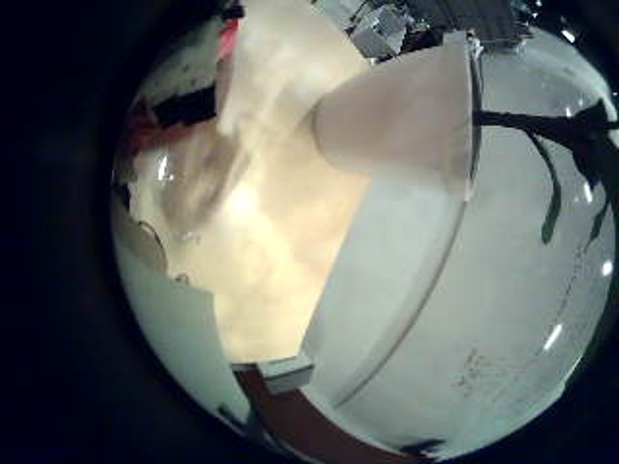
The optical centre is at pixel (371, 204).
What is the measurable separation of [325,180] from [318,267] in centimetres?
18.0

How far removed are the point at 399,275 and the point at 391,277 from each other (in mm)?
41

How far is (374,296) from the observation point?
667mm

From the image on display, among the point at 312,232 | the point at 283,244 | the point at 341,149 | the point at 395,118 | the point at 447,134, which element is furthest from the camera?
the point at 312,232

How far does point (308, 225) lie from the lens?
0.241 m

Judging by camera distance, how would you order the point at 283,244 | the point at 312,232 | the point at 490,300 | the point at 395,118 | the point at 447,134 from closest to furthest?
the point at 447,134
the point at 395,118
the point at 283,244
the point at 312,232
the point at 490,300

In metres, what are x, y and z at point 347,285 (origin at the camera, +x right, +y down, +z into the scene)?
(-0.140, 0.467, 0.766)

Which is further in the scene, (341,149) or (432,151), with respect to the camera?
(341,149)

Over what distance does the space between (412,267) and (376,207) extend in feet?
1.230

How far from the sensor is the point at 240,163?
0.142 metres

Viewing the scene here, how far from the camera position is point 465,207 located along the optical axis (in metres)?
0.577

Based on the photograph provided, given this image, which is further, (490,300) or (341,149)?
(490,300)

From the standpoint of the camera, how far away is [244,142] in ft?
0.453

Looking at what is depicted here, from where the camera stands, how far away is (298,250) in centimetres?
23.7

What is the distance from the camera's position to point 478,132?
0.546ft

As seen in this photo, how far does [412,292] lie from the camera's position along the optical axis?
585 millimetres

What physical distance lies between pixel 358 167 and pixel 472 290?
648mm

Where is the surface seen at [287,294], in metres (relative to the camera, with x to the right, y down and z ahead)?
(-0.167, 0.179, 0.232)

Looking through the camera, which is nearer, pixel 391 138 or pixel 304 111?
pixel 391 138

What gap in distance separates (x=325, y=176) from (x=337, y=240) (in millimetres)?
138

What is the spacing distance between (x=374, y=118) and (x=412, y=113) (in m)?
0.039

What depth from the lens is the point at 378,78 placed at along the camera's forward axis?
112 mm

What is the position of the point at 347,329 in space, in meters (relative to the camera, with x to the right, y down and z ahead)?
(-0.142, 0.735, 0.675)
